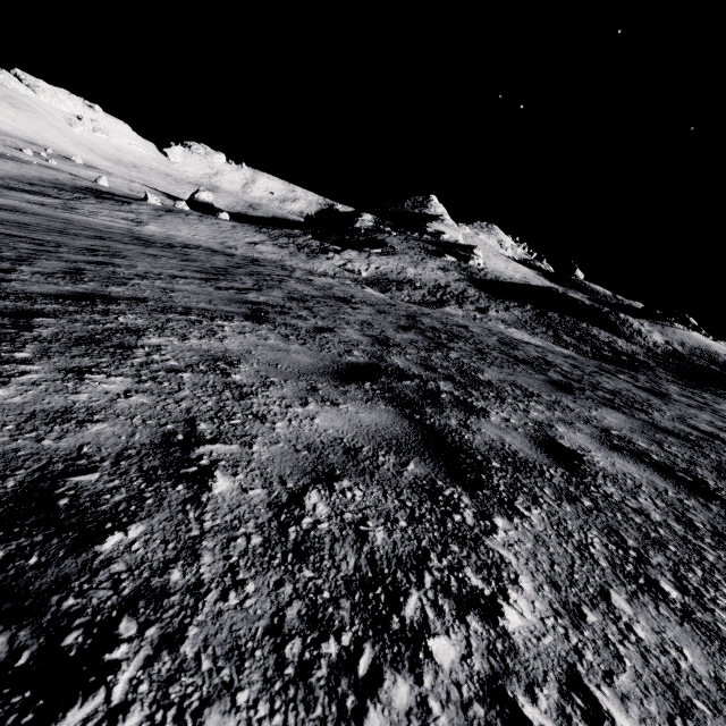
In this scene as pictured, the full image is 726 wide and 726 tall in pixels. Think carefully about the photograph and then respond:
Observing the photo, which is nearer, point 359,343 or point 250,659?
point 250,659

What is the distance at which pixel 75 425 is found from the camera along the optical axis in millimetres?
1424

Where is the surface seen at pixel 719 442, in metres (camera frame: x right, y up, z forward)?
(4.66, -1.04, 4.74)

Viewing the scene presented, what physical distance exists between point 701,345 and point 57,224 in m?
42.9

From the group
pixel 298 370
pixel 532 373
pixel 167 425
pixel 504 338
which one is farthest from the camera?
pixel 504 338

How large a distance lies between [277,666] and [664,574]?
1.72 m

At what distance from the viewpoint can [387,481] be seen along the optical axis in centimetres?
169

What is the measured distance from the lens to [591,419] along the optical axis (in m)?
4.29

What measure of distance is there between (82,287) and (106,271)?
77.3 inches

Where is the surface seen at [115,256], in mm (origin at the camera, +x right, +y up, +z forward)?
(-6001, 2568, 8789)

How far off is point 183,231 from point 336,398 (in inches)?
1150

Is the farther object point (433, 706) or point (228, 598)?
point (228, 598)

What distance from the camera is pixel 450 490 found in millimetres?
1785

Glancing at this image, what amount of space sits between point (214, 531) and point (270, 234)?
37603 mm

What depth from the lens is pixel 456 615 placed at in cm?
104

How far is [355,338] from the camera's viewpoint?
19.6 ft

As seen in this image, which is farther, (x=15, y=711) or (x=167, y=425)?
(x=167, y=425)

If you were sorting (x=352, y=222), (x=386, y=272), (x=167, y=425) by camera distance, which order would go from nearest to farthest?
(x=167, y=425) → (x=386, y=272) → (x=352, y=222)

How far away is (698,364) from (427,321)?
924 inches

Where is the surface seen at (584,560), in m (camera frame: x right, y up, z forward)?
(0.92, -0.82, 1.51)

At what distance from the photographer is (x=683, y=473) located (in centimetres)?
308

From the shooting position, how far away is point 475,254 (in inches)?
2170

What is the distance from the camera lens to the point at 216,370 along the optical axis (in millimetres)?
2574
